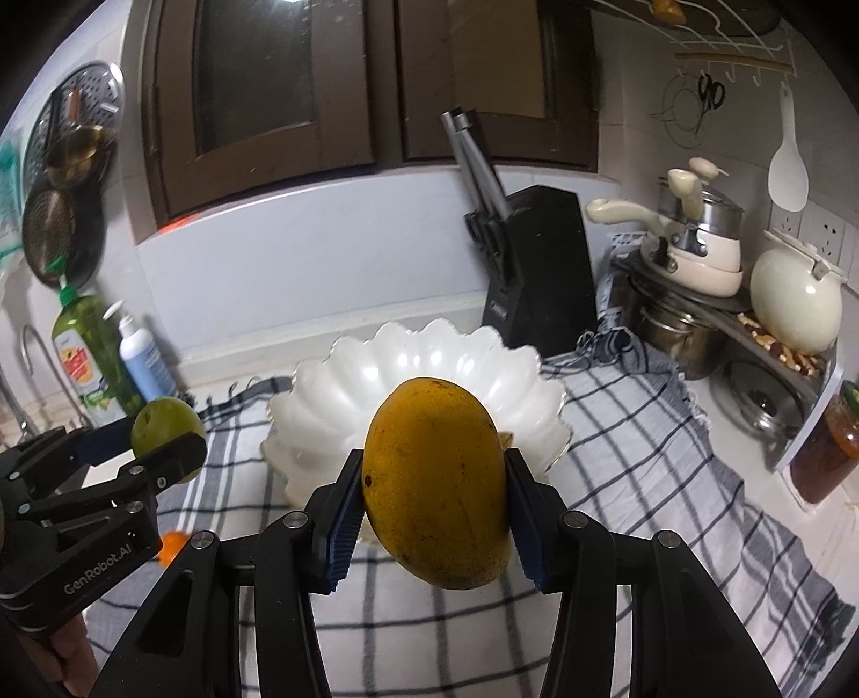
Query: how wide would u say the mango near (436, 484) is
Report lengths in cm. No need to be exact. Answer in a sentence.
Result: In reality, the mango near (436, 484) is 4 centimeters wide.
